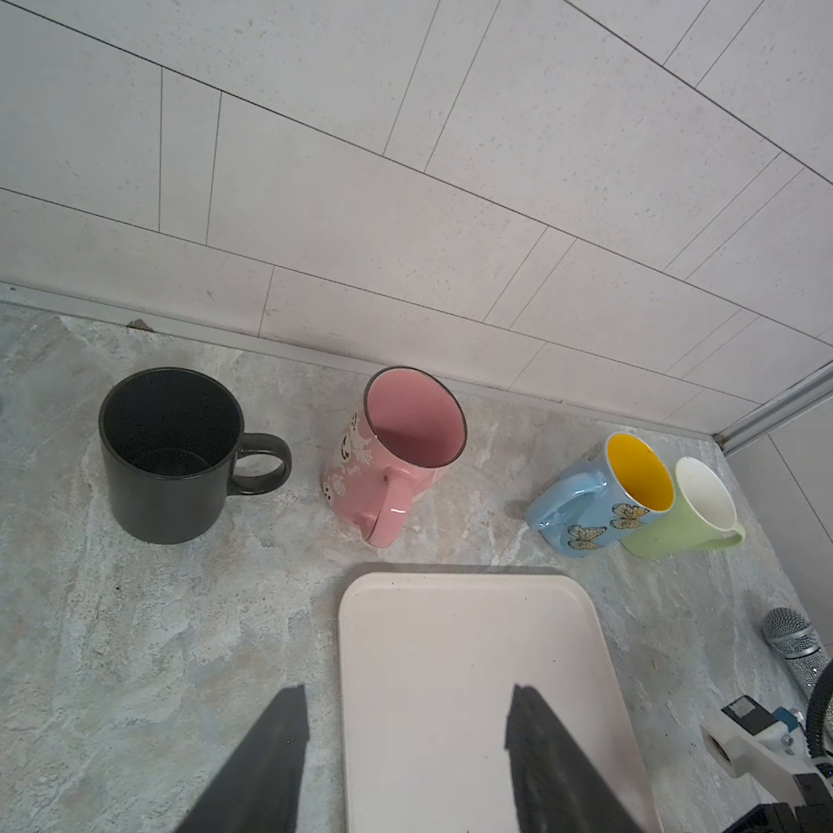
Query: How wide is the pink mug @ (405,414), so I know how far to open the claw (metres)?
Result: 0.075 m or so.
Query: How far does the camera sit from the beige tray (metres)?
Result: The beige tray sits about 0.388 m away.
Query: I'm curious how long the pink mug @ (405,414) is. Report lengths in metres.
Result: I'd say 0.133 m.
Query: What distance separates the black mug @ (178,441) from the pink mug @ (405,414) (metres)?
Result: Straight line: 0.178 m.
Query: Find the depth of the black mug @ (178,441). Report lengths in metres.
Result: 0.357 m, roughly.
